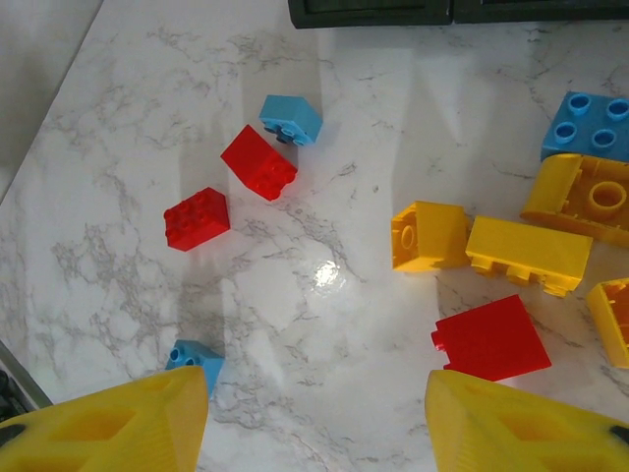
The distance from the camera to the blue brick at 587,122 is 18.4 cm.
From the viewpoint of this photo, the spot at pixel 36,383 is 36.1 cm away.
The straight-line distance between the spot at pixel 36,383 and the blue brick at 587,122 is 47.2 cm.
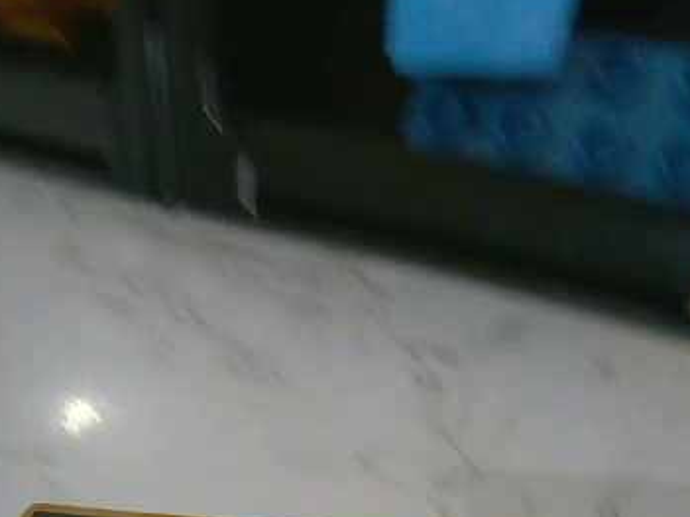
The distance from the camera to the spot at pixel 160,425 is 19.2 cm.
From the viewpoint of this photo, the spot at pixel 337,480 is 18.3 cm away.
The straight-line distance between the spot at pixel 160,425 and the spot at pixel 67,252 is 5.4 cm.
